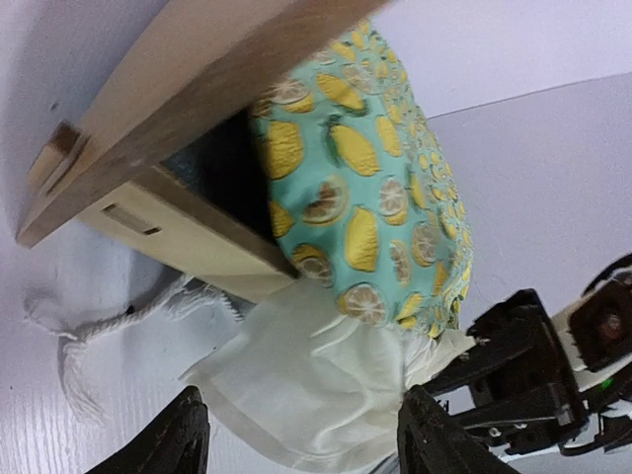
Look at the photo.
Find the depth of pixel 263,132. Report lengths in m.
~0.112 meters
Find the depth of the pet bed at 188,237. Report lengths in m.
~0.120 meters
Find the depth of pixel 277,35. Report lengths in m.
~0.043 meters
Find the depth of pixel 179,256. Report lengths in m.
~0.134 meters
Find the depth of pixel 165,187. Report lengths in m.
~0.100 meters
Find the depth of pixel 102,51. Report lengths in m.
~0.173 meters
